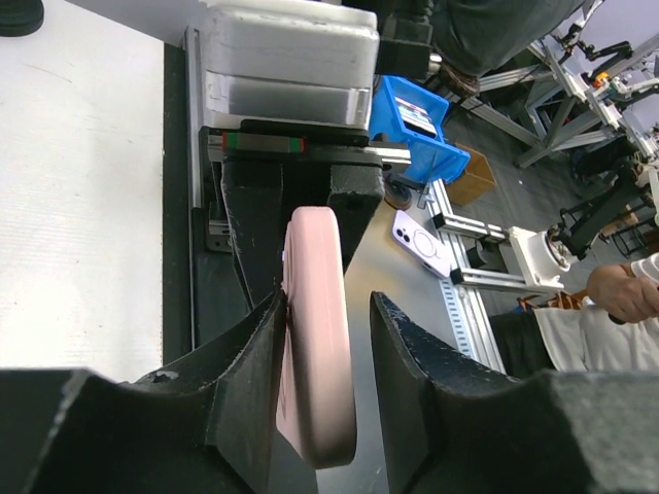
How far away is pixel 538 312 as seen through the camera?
1.017 m

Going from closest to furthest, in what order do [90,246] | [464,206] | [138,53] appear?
[90,246], [138,53], [464,206]

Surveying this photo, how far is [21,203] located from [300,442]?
1.408ft

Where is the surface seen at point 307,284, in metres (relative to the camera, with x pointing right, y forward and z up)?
(-0.007, 0.116, -0.009)

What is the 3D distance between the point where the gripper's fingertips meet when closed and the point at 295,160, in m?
0.056

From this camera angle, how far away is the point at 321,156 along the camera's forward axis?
0.529 feet

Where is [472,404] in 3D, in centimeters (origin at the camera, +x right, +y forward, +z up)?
(1.6, 4.4, -1.7)

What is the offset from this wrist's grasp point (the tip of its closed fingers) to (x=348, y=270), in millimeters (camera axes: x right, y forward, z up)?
(28, 489, -9)

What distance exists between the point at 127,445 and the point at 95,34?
0.660 m

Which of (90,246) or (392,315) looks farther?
(90,246)

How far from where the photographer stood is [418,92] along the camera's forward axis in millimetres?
859

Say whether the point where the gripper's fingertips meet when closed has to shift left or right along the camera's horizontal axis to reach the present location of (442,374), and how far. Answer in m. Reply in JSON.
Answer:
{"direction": "right", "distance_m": 0.022}

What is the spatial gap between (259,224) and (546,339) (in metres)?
1.009

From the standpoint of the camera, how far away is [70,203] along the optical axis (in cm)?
42.7

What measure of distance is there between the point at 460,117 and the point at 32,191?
3.506 metres

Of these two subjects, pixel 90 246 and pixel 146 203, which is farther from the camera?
pixel 146 203

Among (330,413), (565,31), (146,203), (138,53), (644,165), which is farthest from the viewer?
(565,31)

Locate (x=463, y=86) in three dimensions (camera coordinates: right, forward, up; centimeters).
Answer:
(60.7, 184.4, 76.6)

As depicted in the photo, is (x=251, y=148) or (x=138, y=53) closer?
(x=251, y=148)

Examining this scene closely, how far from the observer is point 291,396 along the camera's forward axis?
0.396 ft

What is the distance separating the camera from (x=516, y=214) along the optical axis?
325.3 cm

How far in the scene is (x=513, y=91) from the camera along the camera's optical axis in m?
3.718

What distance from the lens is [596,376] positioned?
3.4 cm

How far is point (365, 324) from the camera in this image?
60.8cm

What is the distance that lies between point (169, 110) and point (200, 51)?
0.156 m

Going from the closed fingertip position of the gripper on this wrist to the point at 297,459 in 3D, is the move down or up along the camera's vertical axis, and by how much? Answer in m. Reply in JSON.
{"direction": "down", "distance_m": 0.216}

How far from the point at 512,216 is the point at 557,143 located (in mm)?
1146
